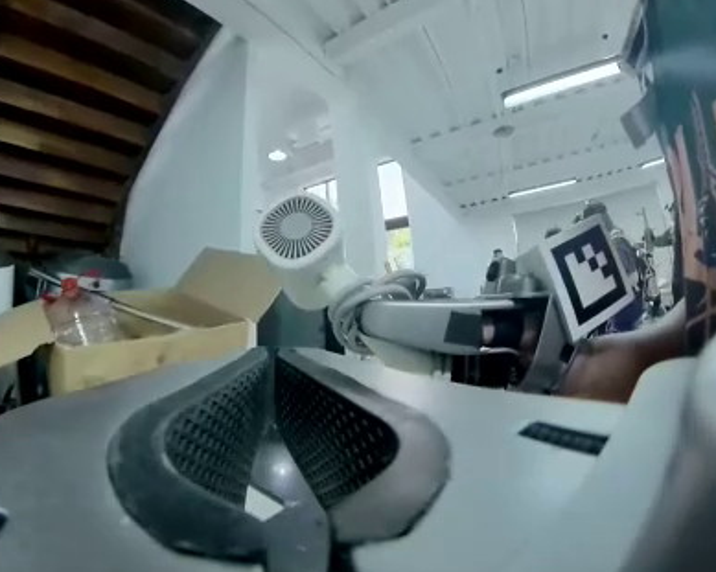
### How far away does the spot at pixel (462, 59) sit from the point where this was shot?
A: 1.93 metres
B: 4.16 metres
A

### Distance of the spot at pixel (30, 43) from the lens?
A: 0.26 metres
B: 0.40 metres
B

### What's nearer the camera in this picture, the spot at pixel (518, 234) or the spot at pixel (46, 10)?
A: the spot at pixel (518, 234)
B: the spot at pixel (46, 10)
B

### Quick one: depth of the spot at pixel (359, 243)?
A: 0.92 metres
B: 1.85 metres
B

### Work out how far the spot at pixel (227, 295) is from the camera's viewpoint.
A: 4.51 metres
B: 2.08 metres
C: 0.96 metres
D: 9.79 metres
C

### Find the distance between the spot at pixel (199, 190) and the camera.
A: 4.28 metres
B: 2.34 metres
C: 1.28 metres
C

